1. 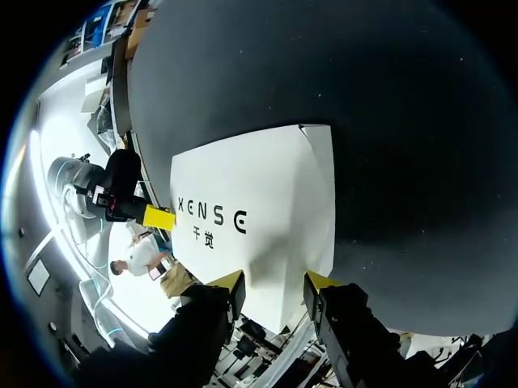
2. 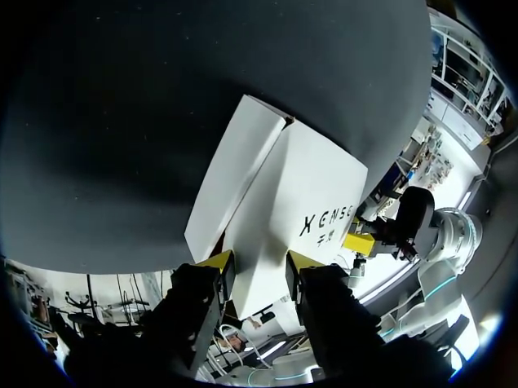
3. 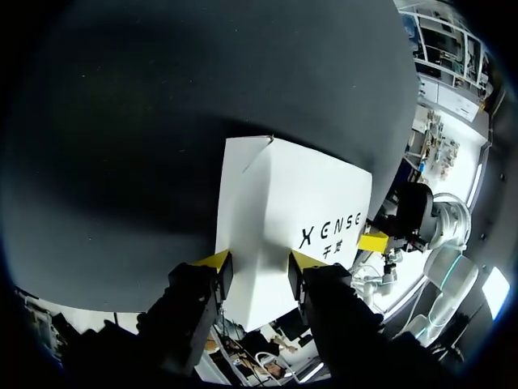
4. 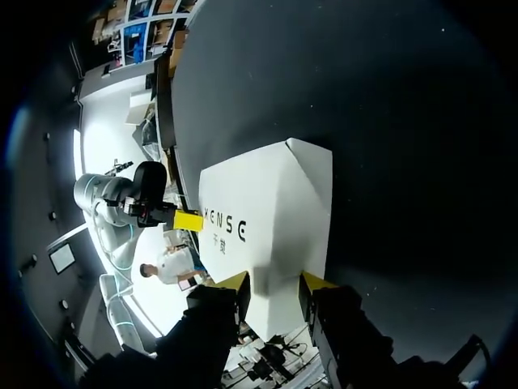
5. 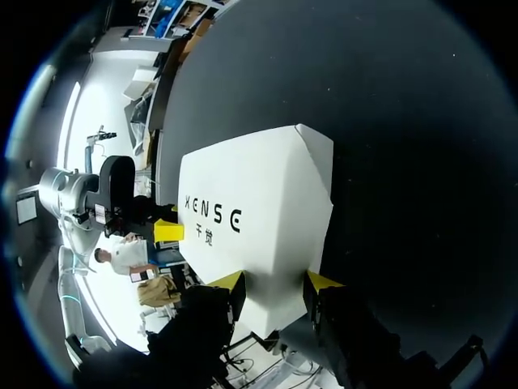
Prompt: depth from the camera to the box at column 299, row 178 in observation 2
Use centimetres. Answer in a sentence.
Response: Seen from the camera, the box at column 299, row 178 in observation 2 lies at a depth of 10.4 centimeters.

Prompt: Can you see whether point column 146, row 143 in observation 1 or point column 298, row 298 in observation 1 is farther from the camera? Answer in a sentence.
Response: Checking point column 146, row 143 in observation 1 against point column 298, row 298 in observation 1, the farther from the camera turns out to be point column 146, row 143 in observation 1.

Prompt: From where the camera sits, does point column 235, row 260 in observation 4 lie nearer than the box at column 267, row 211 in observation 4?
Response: no

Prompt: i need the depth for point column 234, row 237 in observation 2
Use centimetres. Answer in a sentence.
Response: The distance between the lens and point column 234, row 237 in observation 2 is 11.4 centimeters.

